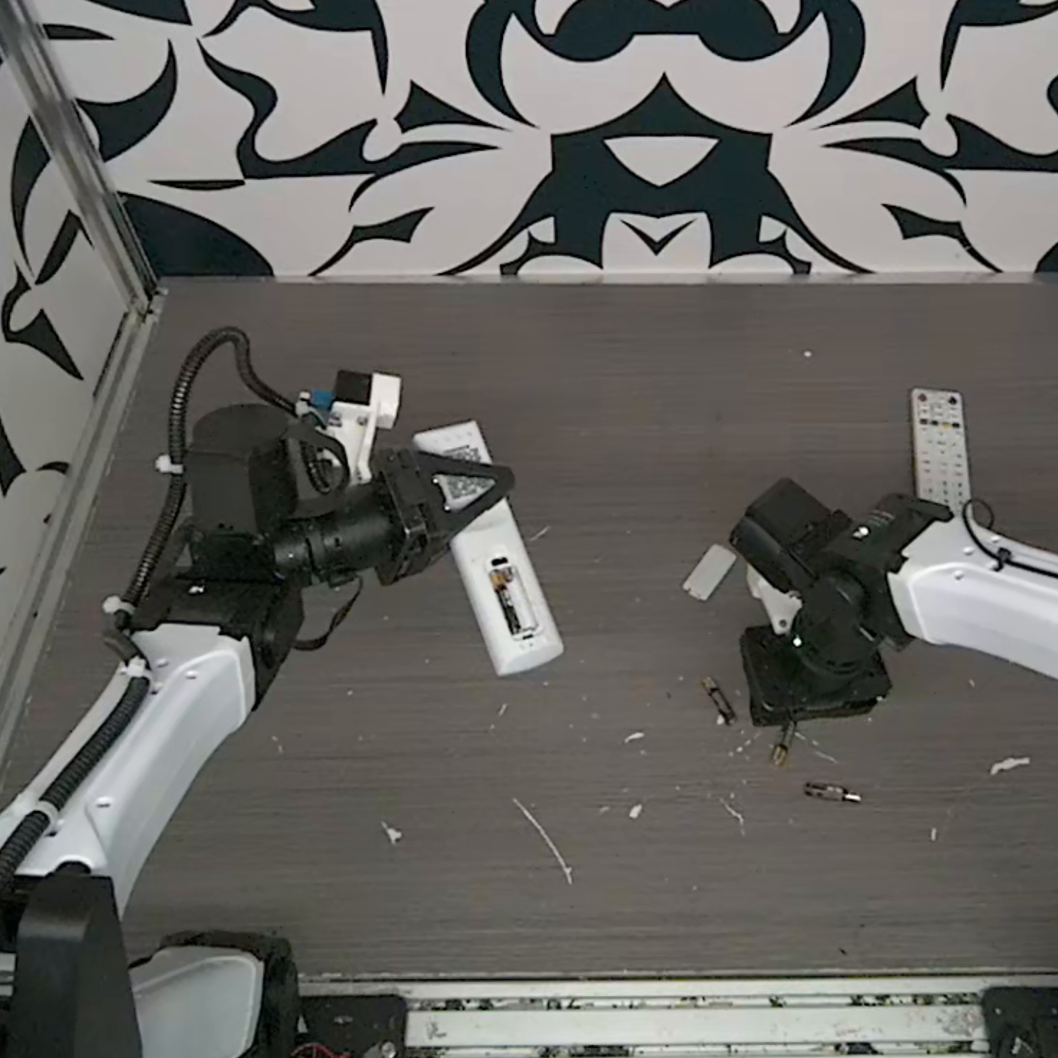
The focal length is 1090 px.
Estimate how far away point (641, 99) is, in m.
1.11
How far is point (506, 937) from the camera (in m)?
0.81
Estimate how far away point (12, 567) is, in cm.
101.7
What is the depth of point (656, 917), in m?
0.82
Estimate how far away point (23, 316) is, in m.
1.06
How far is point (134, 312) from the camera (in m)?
1.27
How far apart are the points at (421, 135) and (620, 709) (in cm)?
60.5
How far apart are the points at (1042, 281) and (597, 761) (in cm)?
76.4
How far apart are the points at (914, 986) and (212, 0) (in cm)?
101.7
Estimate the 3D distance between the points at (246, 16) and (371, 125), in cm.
15.7
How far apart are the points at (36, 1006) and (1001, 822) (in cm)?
70.7
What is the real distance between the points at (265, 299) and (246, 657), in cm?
74.1
